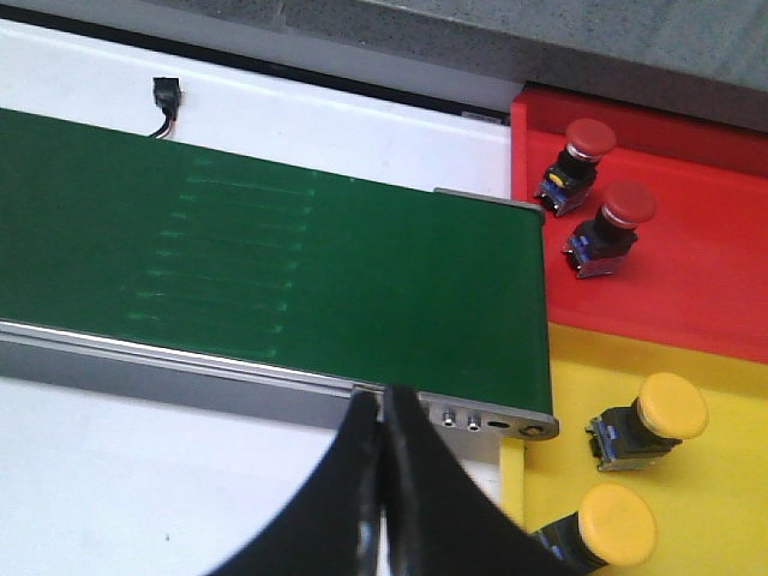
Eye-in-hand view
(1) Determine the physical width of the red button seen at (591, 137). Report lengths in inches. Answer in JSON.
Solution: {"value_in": 1.4}
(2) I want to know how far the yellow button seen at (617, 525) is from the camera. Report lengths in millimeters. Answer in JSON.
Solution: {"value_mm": 281}
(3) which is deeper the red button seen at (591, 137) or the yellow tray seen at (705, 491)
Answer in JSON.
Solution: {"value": "red button"}
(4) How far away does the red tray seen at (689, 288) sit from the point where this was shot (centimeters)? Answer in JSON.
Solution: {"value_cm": 46.8}
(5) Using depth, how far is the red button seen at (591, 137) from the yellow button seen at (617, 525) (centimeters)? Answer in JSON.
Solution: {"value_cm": 27.8}
